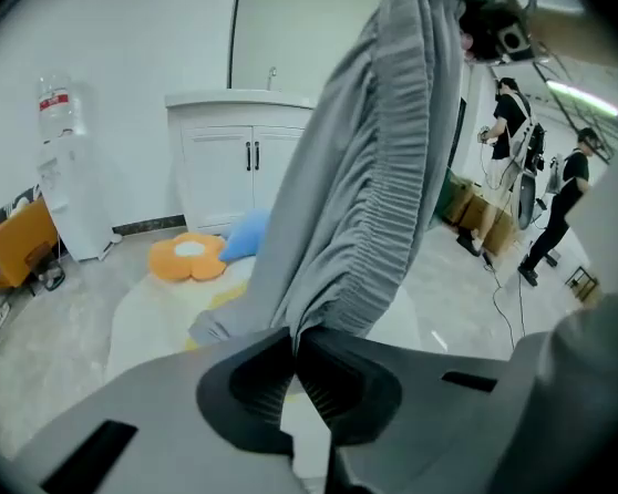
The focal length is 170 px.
Along the camera's viewing axis, the blue cushion near [243, 238] is 0.557 m out.
Along the camera's viewing axis, the white cabinet near [239, 165] is 0.645 m out.
Along the camera's viewing axis, the point at [430, 284] is 0.868 m out.
